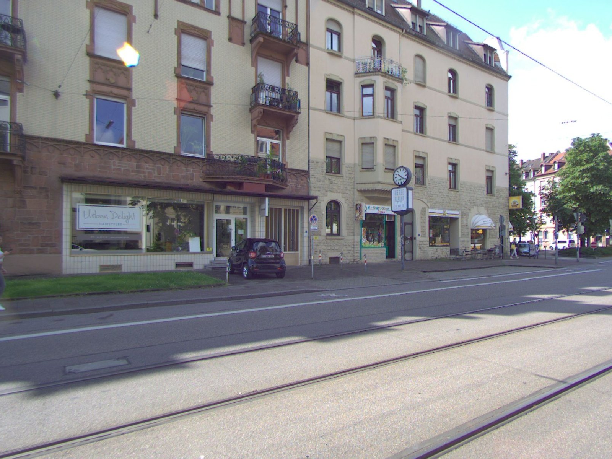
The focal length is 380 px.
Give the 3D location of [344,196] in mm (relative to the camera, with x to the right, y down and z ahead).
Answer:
(2307, -1930, 22563)

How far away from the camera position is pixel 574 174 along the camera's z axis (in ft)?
145

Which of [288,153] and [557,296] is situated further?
[288,153]

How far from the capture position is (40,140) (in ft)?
46.8

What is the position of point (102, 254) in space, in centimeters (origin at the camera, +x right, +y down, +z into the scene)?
(-827, 98, 1534)

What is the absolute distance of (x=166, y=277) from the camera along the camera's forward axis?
1206cm

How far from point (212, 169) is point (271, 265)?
607 cm

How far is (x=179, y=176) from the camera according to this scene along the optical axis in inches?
675

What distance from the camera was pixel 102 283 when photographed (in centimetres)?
1059

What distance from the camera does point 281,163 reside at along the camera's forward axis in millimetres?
20193

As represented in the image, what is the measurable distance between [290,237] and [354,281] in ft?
23.2

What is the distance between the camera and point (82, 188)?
1493 centimetres

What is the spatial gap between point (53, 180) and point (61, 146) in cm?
132

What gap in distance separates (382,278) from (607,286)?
7320mm

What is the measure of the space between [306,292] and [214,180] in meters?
9.02

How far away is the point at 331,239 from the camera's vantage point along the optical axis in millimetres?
21928

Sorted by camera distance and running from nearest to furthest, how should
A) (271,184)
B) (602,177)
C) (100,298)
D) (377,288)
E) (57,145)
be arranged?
1. (100,298)
2. (377,288)
3. (57,145)
4. (271,184)
5. (602,177)

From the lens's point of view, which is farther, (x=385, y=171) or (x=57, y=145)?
(x=385, y=171)

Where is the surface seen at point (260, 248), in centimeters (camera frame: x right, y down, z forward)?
(-177, 70, 1462)

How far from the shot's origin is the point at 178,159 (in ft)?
56.2

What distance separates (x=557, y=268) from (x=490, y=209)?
440 inches

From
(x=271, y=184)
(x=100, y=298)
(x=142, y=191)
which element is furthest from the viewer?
(x=271, y=184)
